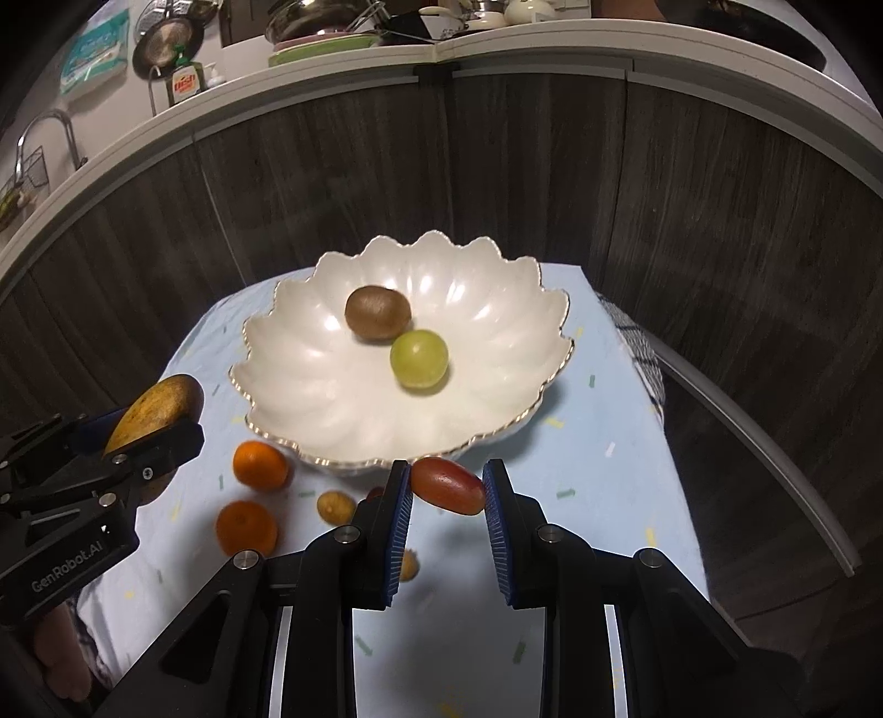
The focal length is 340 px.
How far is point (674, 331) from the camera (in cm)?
34.7
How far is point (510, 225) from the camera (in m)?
0.528
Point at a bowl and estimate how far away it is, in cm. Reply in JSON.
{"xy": [323, 392], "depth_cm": 29.3}
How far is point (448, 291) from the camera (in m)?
0.357
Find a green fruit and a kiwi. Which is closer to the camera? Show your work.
Green fruit: at (418, 355), depth ≈ 25.8 cm
Kiwi: at (378, 312), depth ≈ 30.1 cm
Compare the depths: 25.8 < 30.1
Closer: green fruit
